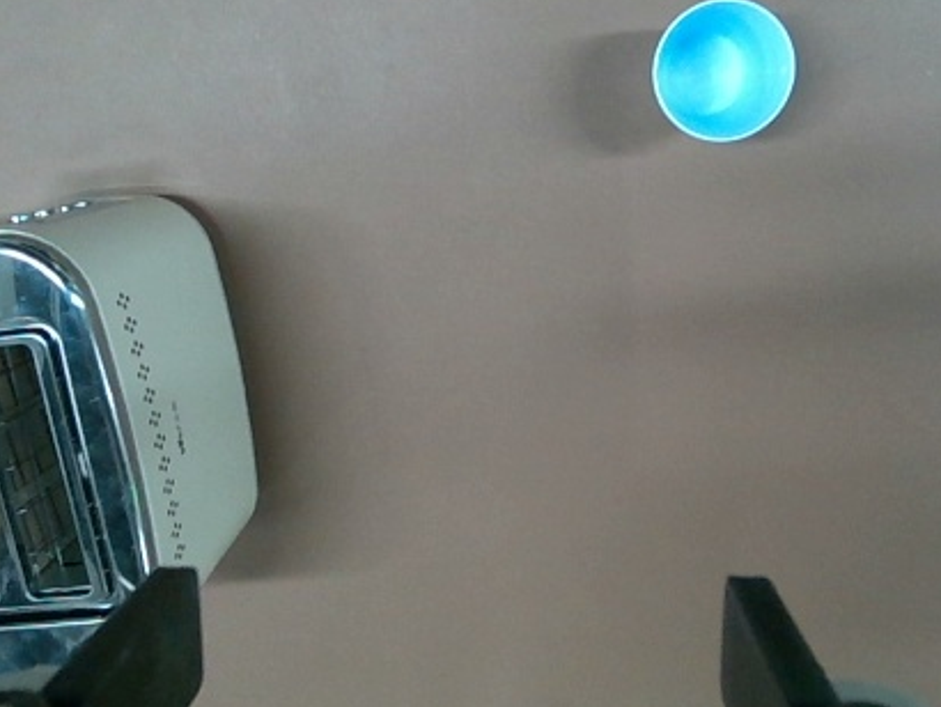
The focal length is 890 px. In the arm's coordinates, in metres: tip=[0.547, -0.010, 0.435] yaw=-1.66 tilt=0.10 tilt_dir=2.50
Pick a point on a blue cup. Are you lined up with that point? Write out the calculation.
Blue cup: at (724, 58)
Where the gripper would land: (539, 264)
Offset right in the image ≈ 0.115 m
Offset up in the image ≈ 0.130 m
Image right, in the arm's axes = (cos(yaw), sin(yaw)) = (cos(-1.66), sin(-1.66)) = (-0.089, -0.996)
Image up, in the arm's axes = (-sin(yaw), cos(yaw)) = (0.996, -0.089)
Move = offset right · image right + offset up · image up = 0.115 · (-0.089, -0.996) + 0.130 · (0.996, -0.089) = (0.119, -0.126) m
New position = tip + move = (0.547, -0.010) + (0.119, -0.126) = (0.666, -0.136) m
Distance to move = √(0.119² + (-0.126)²) = 0.173 m
Lined up (within 0.02 m)? 0.173 ≥ 0.02, so no
